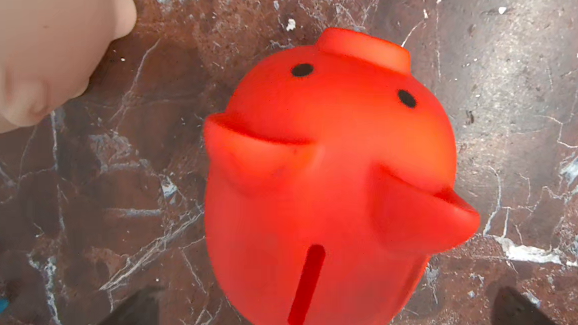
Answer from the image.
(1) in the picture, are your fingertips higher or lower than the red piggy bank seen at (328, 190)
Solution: lower
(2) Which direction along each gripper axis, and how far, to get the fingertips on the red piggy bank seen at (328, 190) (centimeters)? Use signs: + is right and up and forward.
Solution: 0.1, 2.2, 2.0
